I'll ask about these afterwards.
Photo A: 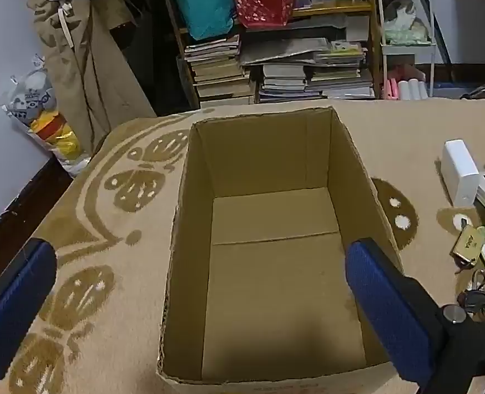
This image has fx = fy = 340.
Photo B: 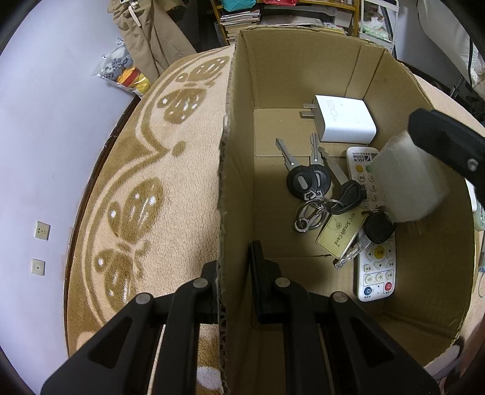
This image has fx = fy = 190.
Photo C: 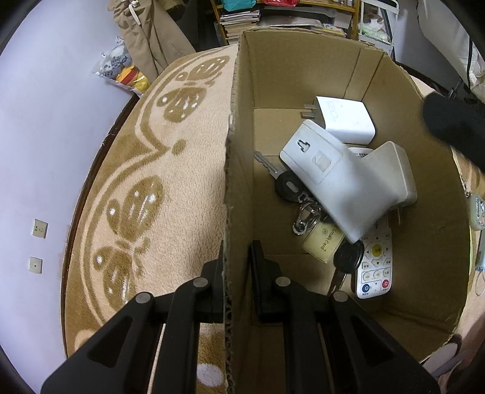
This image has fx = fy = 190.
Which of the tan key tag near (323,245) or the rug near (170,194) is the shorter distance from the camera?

the tan key tag

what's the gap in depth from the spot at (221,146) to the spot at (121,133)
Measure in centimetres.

7.9 cm

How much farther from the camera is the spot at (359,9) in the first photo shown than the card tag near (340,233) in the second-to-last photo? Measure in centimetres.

78.6 cm

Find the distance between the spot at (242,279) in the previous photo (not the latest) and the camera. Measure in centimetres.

9.6 cm

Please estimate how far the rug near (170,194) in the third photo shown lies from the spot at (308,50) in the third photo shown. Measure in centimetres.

21.1 cm

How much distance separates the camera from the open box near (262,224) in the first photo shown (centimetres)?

36.9 cm

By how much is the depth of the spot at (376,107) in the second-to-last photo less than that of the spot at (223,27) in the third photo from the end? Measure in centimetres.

85.8 cm

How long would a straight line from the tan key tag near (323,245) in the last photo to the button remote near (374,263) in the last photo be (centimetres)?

5.3 cm

